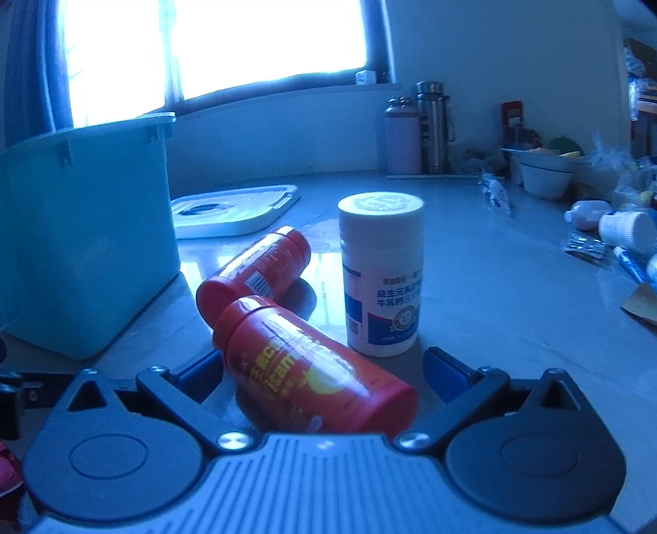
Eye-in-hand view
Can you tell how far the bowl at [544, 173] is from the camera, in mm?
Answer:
457 millimetres
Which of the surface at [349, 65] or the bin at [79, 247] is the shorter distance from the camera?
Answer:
the bin at [79, 247]
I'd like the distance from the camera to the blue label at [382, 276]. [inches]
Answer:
6.7 inches
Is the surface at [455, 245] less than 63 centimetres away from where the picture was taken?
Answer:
yep
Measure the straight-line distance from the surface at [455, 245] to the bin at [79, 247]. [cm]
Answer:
36.6 centimetres
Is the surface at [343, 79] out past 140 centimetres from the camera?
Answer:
nope
